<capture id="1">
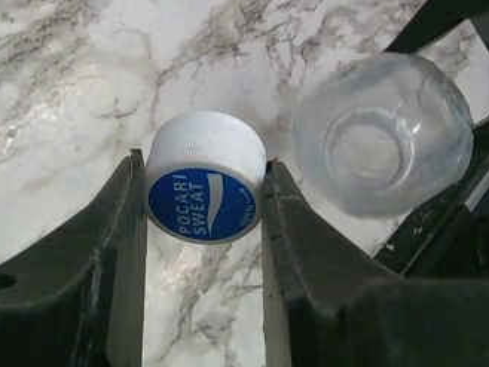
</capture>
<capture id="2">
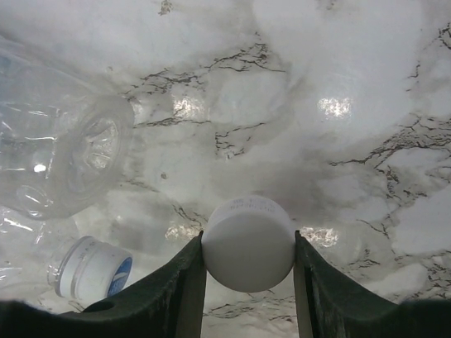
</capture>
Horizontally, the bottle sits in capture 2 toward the left.
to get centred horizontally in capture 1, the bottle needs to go left.
